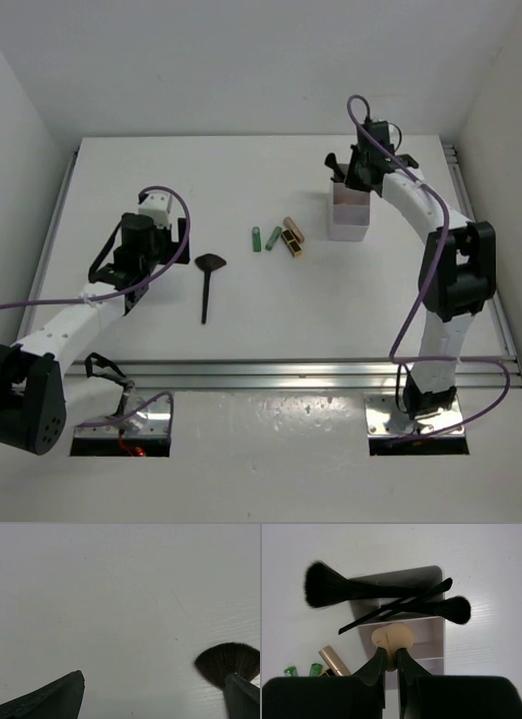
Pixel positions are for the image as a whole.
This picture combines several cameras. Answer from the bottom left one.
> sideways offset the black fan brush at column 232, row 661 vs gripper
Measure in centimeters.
right: 7.9 cm
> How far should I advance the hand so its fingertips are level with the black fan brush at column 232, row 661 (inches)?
3.2 in
